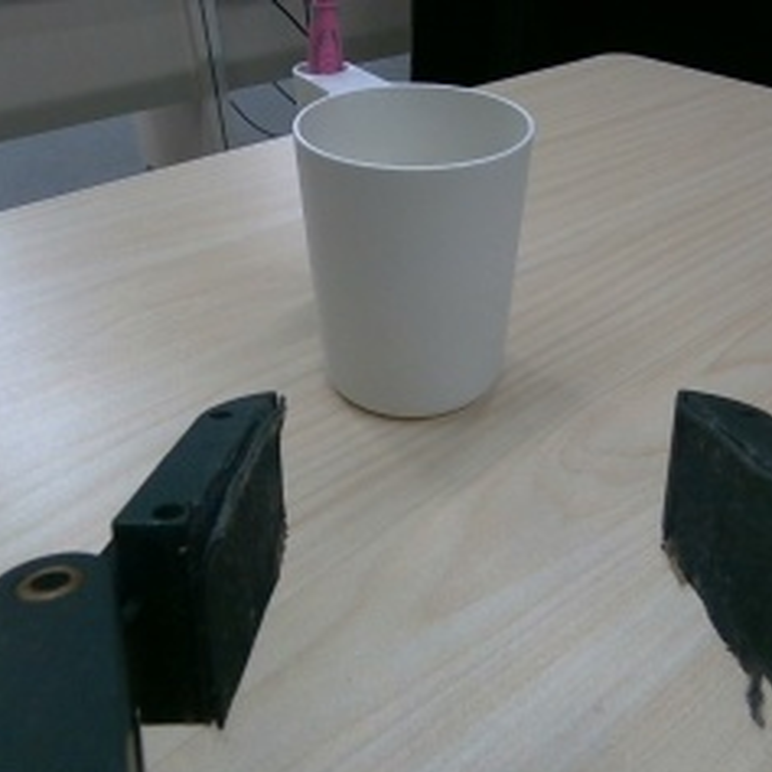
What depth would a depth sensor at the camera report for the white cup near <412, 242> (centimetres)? 20.5 centimetres
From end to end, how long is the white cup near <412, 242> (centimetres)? 11.5 centimetres
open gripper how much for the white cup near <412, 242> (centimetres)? 6.7 centimetres
